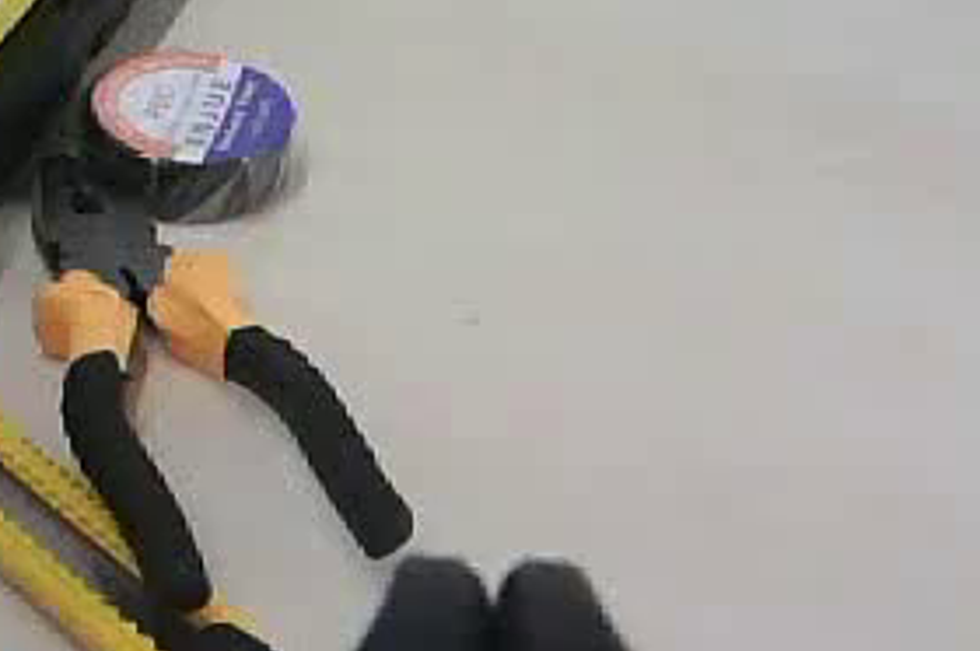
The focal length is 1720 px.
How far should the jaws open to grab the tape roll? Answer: ~2.0 inches
